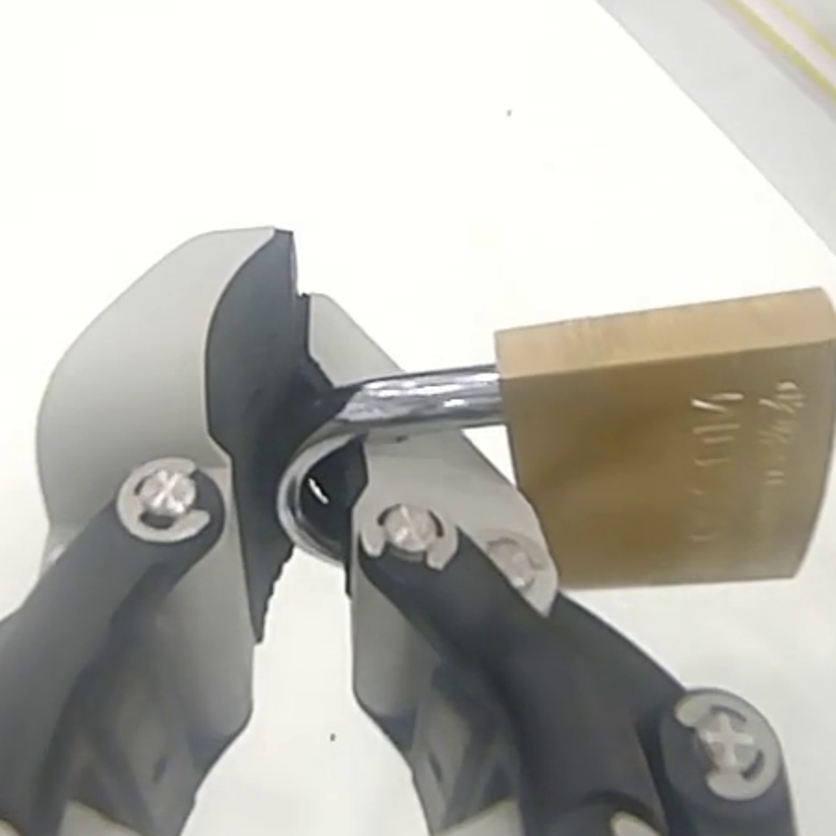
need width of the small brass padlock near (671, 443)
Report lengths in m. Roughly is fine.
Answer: 0.04 meters.
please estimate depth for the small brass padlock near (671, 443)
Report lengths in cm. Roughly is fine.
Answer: 11 centimeters.
